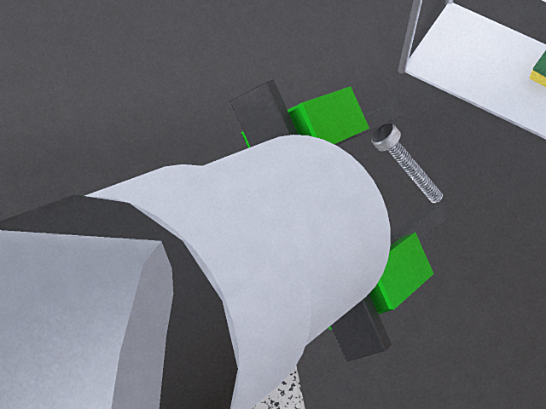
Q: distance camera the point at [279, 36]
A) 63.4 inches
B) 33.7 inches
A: A
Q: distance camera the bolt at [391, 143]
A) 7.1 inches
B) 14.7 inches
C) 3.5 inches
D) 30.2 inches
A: B
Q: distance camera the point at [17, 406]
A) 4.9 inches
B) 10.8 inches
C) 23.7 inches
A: A
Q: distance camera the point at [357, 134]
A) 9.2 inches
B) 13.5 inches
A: B
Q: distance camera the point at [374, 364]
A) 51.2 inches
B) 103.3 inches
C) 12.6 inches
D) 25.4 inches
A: A
